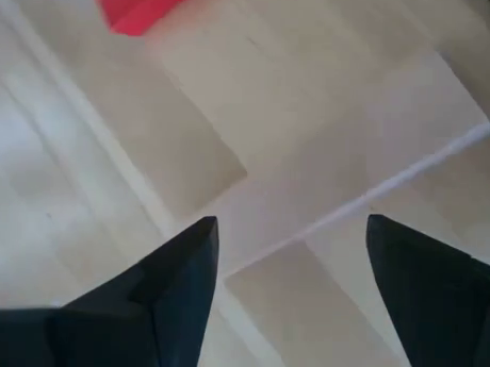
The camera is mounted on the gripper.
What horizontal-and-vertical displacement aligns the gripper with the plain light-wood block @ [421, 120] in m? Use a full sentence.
Aligning the claw with the plain light-wood block @ [421, 120] in the gripper frame takes 0.041 m right and 0.032 m up.

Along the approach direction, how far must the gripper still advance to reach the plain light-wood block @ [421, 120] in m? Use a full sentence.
Along where the gripper points, the separation between its tips and the plain light-wood block @ [421, 120] is 0.016 m.

